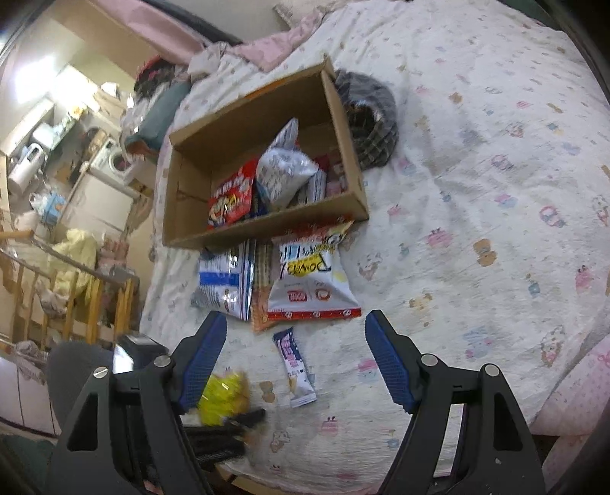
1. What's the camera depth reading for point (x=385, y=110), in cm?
~26.0 centimetres
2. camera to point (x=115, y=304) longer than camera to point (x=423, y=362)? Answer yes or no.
yes
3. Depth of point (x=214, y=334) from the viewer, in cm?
~9.6 centimetres
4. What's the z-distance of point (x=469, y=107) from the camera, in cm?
~21.1 centimetres
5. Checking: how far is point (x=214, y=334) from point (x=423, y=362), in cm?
~8.7 centimetres
